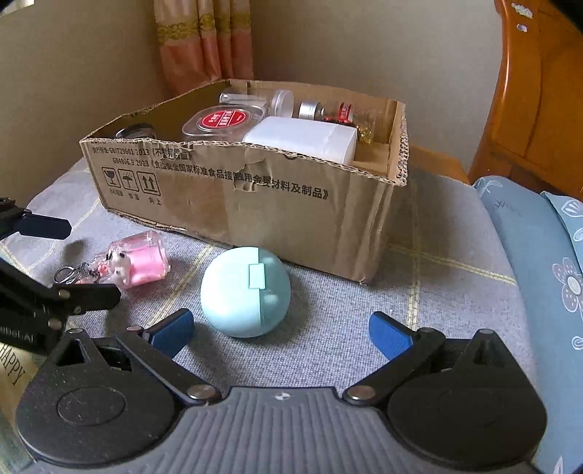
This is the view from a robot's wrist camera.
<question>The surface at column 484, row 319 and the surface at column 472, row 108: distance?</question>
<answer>Roughly 79.2 centimeters in a straight line.</answer>
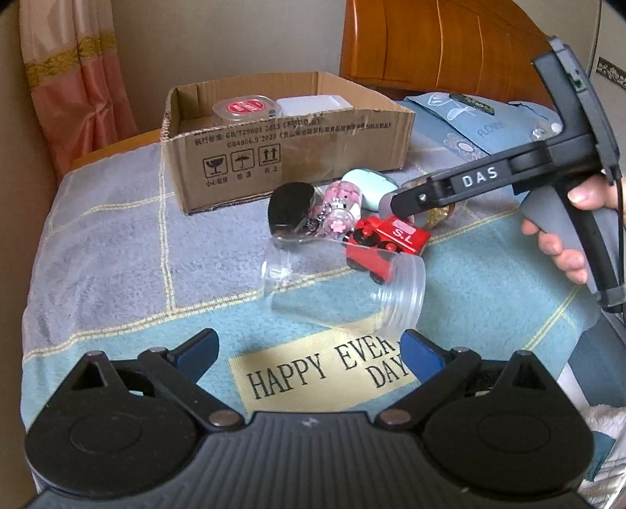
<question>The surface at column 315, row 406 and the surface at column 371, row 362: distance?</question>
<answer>Roughly 4.4 centimeters in a straight line.</answer>
